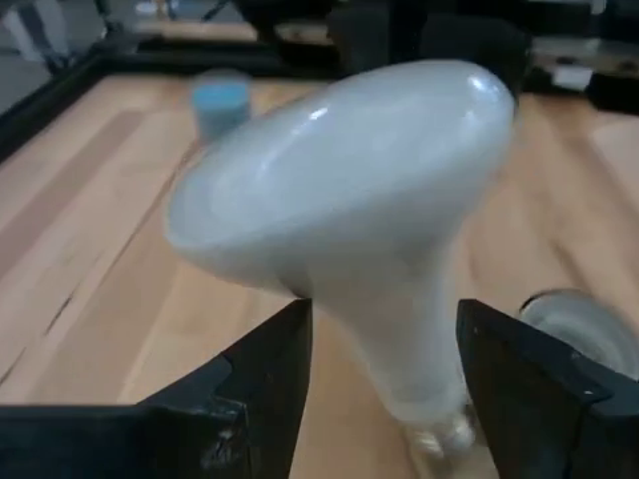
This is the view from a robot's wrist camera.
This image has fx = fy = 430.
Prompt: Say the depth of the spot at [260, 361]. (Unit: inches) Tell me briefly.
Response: The spot at [260, 361] lies at roughly 2.8 in from the camera.

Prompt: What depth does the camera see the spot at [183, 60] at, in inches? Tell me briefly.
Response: In camera coordinates, the spot at [183, 60] has a depth of 18.4 in.

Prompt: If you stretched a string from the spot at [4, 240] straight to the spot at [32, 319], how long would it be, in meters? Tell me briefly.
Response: The estimated distance from the spot at [32, 319] to the spot at [4, 240] is 0.084 m.

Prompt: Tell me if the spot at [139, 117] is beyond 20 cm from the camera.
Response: Yes.

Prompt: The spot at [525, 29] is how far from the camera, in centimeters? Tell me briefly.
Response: The spot at [525, 29] sits 14.0 cm from the camera.

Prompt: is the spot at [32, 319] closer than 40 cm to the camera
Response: Yes.

